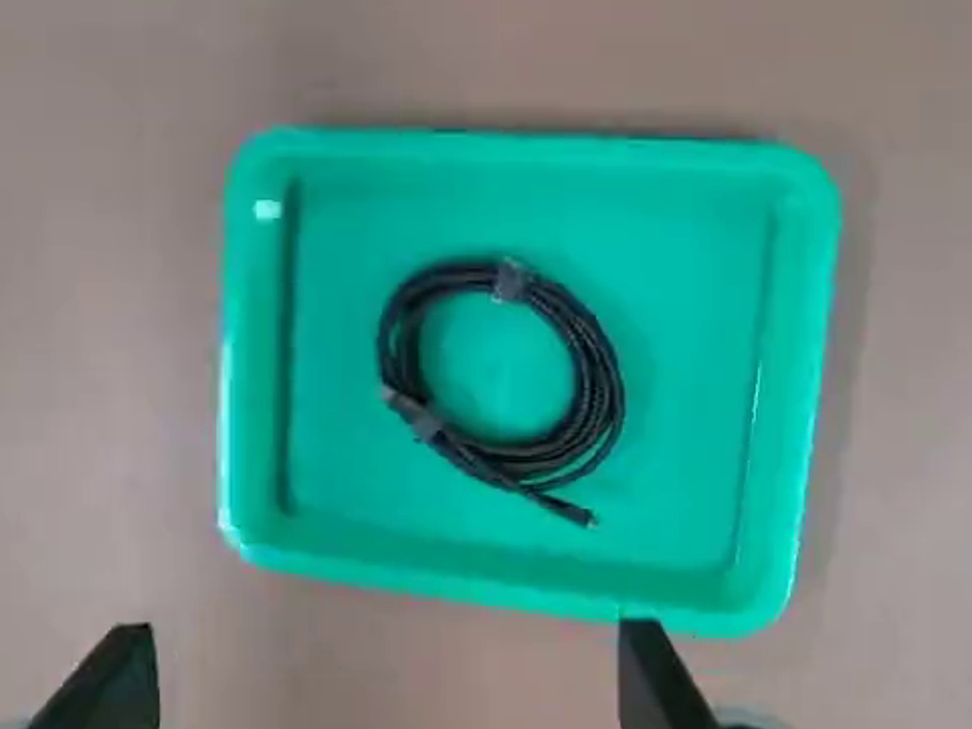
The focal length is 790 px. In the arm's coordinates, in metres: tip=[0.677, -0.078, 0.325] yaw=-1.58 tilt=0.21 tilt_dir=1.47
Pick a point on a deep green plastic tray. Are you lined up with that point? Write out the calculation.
Deep green plastic tray: pixel (700, 530)
Going straight down, the gripper lands at: (537, 393)
Offset right in the picture: about 0.094 m
Offset up in the picture: about -0.077 m
Picture right, in the arm's axes = (cos(yaw), sin(yaw)) = (cos(-1.58), sin(-1.58)) = (-0.009, -1.000)
Picture up, in the arm's axes = (-sin(yaw), cos(yaw)) = (1.000, -0.009)
Move = offset right * picture right + offset up * picture up = 0.094 * (-0.009, -1.000) + (-0.077) * (1.000, -0.009) = (-0.078, -0.093) m
Target = tip + move = (0.677, -0.078) + (-0.078, -0.093) = (0.599, -0.171) m
Length of the move = sqrt((-0.078)^2 + (-0.093)^2) = 0.121 m
Lined up (within 0.02 m)? 0.121 >= 0.02, so no
